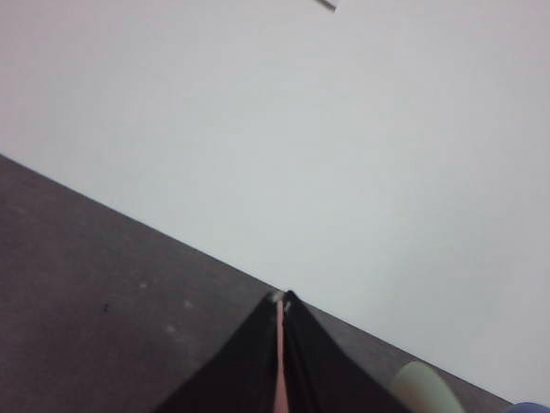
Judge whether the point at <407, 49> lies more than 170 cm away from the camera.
no
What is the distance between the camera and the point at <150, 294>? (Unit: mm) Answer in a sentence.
The range from the camera to the point at <150, 294> is 559 mm.
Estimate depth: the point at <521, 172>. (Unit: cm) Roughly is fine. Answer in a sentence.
Measured from the camera, the point at <521, 172> is 81 cm away.
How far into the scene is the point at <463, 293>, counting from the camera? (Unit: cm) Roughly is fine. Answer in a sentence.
Seen from the camera, the point at <463, 293> lies at a depth of 87 cm.
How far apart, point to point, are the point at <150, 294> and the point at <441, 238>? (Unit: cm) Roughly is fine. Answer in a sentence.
Measured point to point, the point at <150, 294> and the point at <441, 238> are 56 cm apart.
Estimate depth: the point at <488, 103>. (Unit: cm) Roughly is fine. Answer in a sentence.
Along the camera's viewing axis, the point at <488, 103> is 76 cm out.
